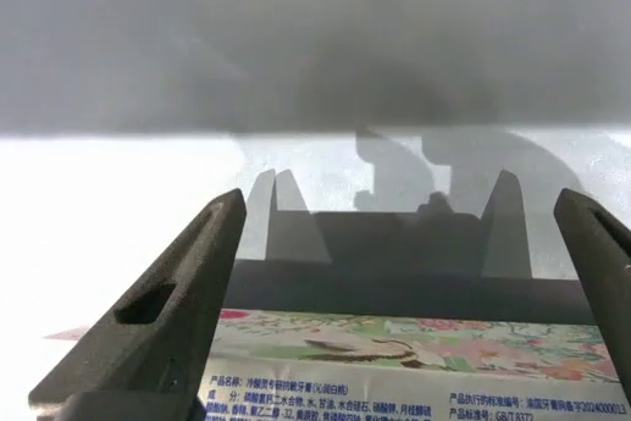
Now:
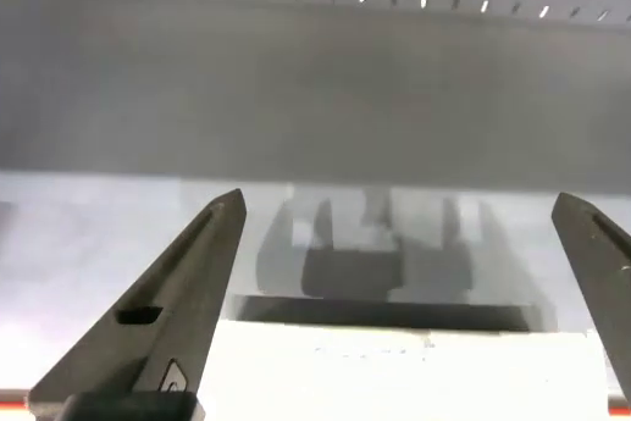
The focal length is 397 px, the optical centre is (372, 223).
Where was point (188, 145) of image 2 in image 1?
[60, 78]
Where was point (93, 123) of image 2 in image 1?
out of view
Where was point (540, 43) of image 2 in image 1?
out of view
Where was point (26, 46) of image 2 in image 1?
out of view
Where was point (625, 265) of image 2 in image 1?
on the gripper
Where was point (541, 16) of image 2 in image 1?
out of view
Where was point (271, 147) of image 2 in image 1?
[188, 71]
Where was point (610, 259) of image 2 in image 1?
on the gripper
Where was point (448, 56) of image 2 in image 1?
out of view
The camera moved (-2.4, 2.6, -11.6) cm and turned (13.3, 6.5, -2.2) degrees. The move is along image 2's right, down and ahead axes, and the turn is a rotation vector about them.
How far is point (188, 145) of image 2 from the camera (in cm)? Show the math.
Same point in image 1: (60, 78)
Lens distortion: small
Without the rotation = (60, 78) rotated by (-13.3, -6.5, 2.2) degrees = (7, 154)
Shift in x = 7 − 188 = -181 px
Pixels from centre = 7 − 372 = -365 px
Depth = (focal length × move right − pixels from centre × move ahead) / shift = (397 × (-2.4) − (-365) × (-11.6)) / (-181) = (-952.8 − 4234) / (-181) = -5186.8 / (-181) = 28.7 cm
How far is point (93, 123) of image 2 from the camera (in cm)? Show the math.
Same point in image 1: out of view, so can't triangulate
Depth ≈ 28.9 cm
